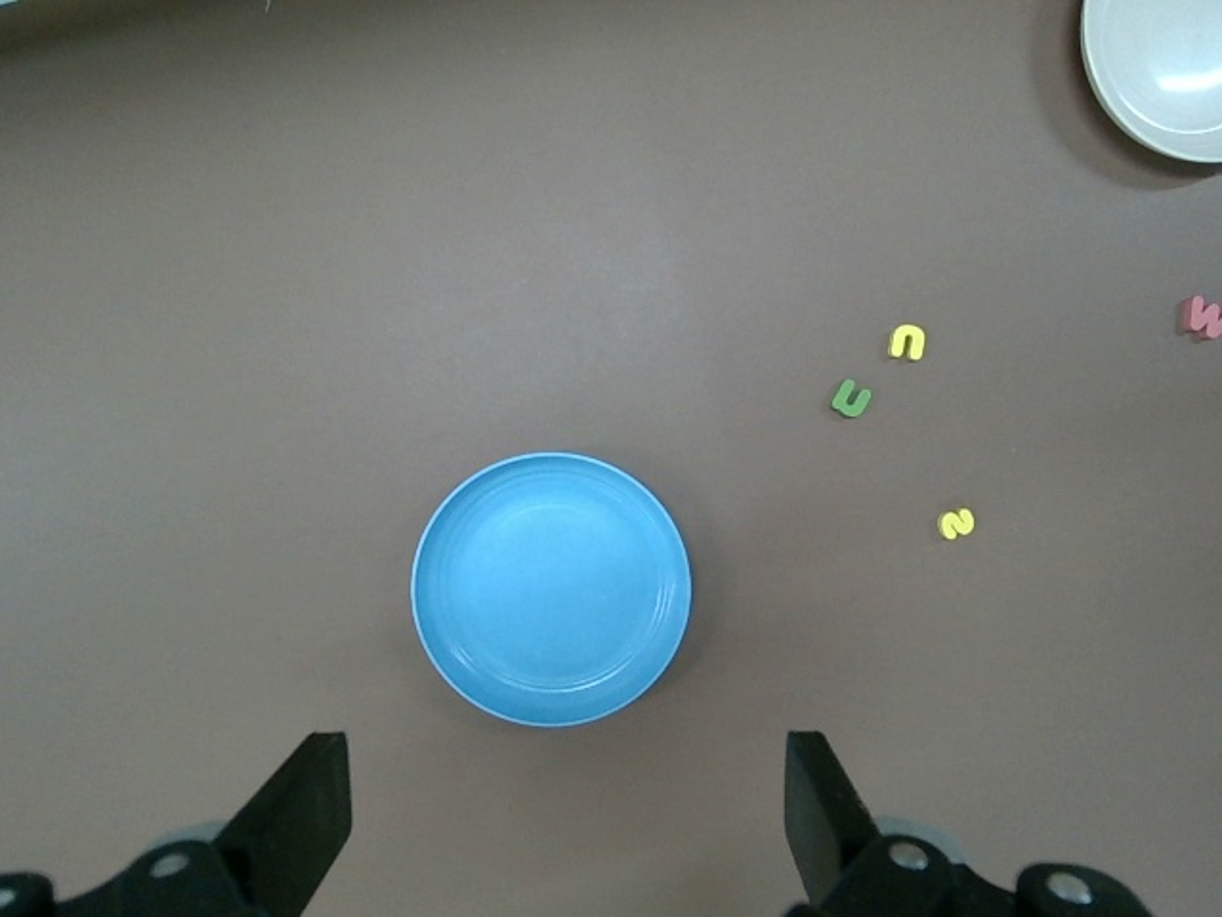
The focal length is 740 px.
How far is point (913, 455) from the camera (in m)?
0.551
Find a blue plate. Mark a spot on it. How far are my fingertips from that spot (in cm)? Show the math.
Where the fingertips would meet: pixel (570, 746), depth ≈ 16.4 cm
Blue plate: pixel (548, 574), depth ≈ 54.4 cm
Ahead = object depth - fingertip depth = 54.4 - 16.4 = 38.0 cm
Right of the fingertips ≈ -4.0 cm
Down from the fingertips ≈ 1.6 cm
Distance = sqrt(ahead^2 + right^2 + down^2) = sqrt(38.0^2 + (-4.0)^2 + 1.6^2) = 38.2 cm
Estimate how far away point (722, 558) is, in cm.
55.2
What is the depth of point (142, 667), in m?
0.543
